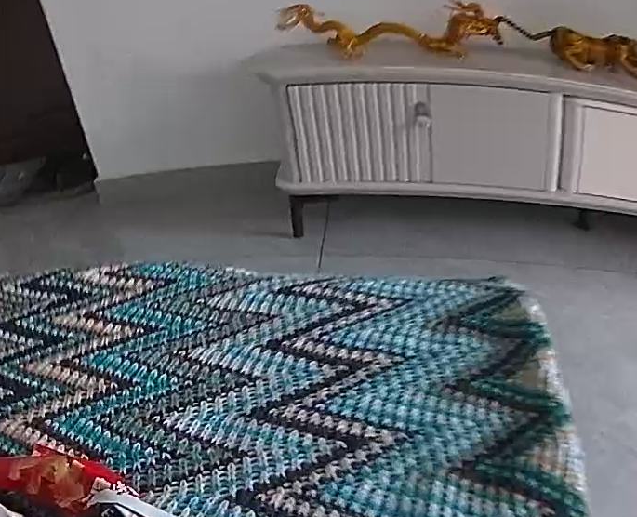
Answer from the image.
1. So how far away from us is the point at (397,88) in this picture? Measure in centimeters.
116.2
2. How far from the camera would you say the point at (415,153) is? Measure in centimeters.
123.1
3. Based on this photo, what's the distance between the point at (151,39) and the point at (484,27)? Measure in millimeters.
822
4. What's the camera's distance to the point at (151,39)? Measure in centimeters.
141.4
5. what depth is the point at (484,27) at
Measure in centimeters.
124.0
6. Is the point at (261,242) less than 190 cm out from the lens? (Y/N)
Y
